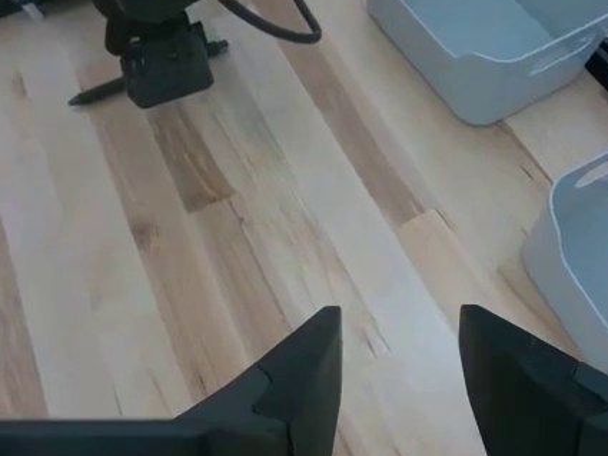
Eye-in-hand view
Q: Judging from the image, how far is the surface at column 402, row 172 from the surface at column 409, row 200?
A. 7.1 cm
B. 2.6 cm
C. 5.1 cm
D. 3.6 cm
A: B
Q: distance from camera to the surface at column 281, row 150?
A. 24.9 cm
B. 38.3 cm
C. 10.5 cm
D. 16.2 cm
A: B
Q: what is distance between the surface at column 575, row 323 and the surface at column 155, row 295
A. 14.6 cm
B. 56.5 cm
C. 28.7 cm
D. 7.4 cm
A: C
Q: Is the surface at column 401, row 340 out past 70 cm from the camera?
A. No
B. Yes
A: A
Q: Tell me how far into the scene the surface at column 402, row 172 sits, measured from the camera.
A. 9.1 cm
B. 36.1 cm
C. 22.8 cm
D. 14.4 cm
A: B
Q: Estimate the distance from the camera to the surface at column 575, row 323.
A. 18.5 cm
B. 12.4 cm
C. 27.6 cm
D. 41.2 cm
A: C
